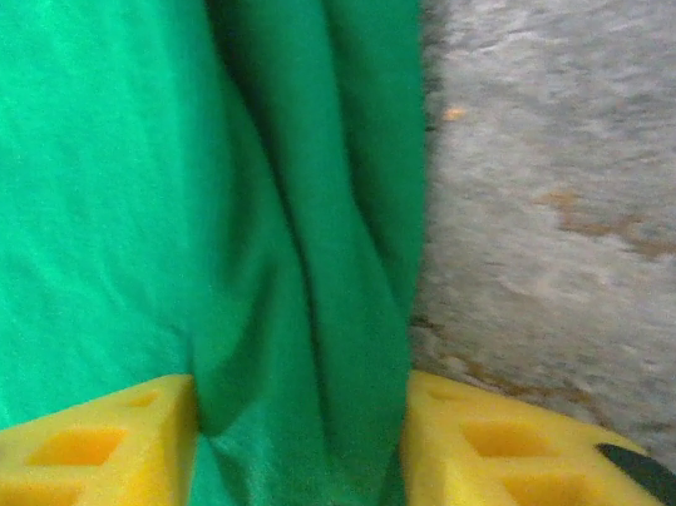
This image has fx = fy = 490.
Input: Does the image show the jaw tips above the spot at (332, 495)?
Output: yes
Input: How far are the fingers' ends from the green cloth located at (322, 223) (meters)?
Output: 0.038 m
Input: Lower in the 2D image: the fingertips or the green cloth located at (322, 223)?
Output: the fingertips
